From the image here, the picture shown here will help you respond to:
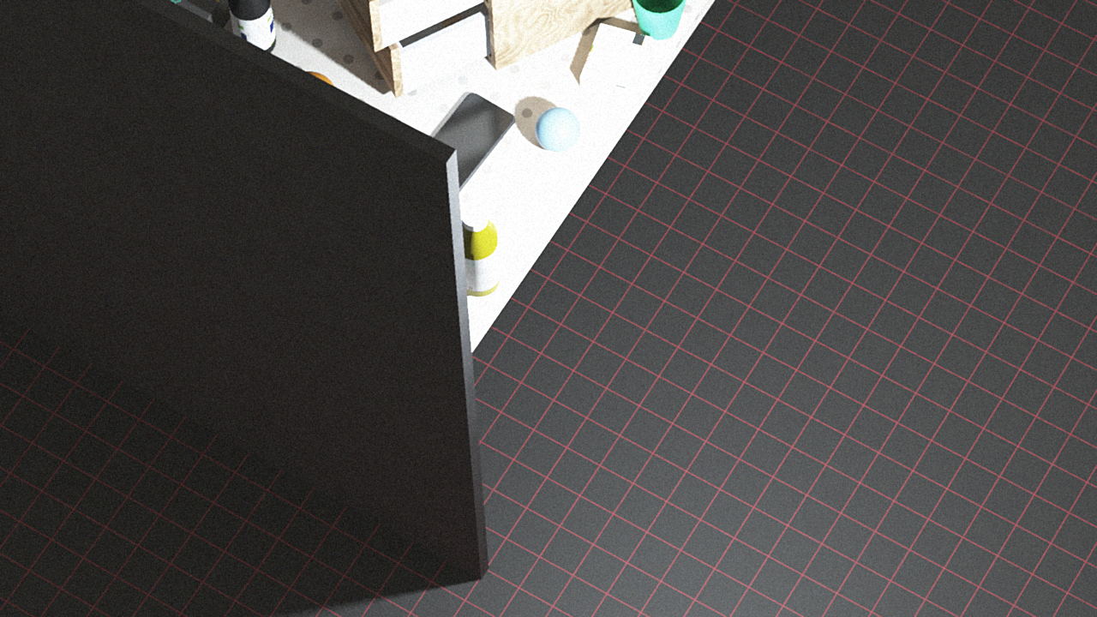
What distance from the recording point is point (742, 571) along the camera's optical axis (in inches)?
197.51

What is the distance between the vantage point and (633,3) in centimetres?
461.2

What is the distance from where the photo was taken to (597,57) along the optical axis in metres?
4.621

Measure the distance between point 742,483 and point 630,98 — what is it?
70.2 centimetres

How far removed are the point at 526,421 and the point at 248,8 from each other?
840 millimetres

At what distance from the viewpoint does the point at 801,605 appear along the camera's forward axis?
16.378 feet

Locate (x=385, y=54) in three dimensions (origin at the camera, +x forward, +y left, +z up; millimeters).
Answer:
(4556, 200, 312)

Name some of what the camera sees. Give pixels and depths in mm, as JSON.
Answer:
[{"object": "bottle", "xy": [480, 252], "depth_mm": 4401}, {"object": "ball", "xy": [558, 129], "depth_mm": 4545}]

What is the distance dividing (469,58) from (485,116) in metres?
0.079

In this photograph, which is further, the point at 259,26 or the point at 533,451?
the point at 533,451

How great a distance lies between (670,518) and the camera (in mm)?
5055

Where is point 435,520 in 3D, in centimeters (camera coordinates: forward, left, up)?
(492.9, 15.0, -28.2)

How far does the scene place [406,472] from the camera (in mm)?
4845

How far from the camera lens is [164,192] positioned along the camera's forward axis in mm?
4529

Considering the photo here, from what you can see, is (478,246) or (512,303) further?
(512,303)

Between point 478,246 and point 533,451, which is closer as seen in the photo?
point 478,246

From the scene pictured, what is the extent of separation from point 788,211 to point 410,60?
89.4 cm

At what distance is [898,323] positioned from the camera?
5.188 m
